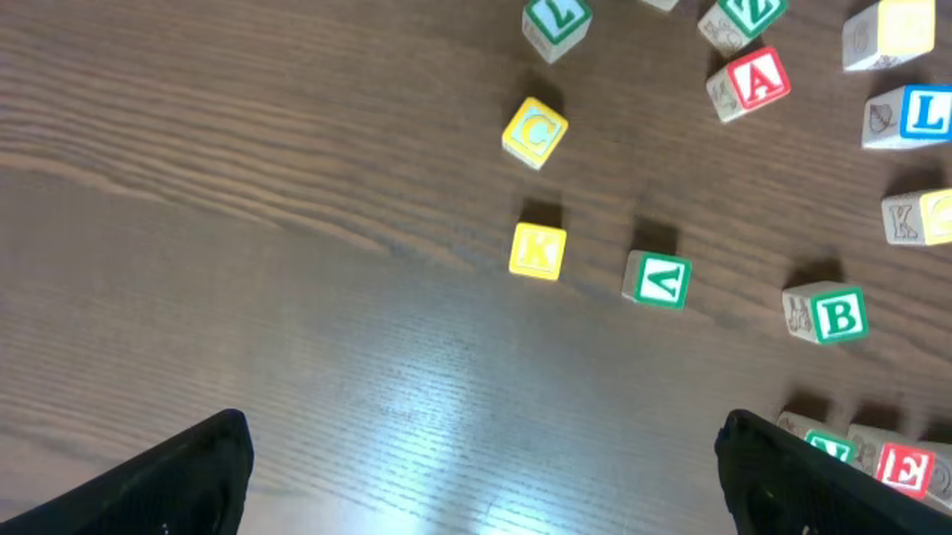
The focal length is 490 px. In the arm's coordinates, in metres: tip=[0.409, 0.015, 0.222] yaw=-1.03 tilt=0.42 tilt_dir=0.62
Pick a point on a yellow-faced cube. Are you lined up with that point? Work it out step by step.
Yellow-faced cube: at (537, 128)
Where the gripper would land: (489, 307)
Offset right in the picture ≈ 0.028 m
Offset up in the picture ≈ 0.110 m
Picture right, in the arm's axes = (cos(yaw), sin(yaw)) = (cos(-1.03), sin(-1.03)) = (0.515, -0.857)
Picture up, in the arm's axes = (-sin(yaw), cos(yaw)) = (0.857, 0.515)
Move = offset right * picture right + offset up * picture up = 0.028 * (0.515, -0.857) + 0.110 * (0.857, 0.515) = (0.109, 0.033) m
Goal = tip + move = (0.409, 0.015) + (0.109, 0.033) = (0.518, 0.048) m
Distance to move = sqrt(0.109^2 + 0.033^2) = 0.114 m
Lined up (within 0.02 m)? 0.114 >= 0.02, so no
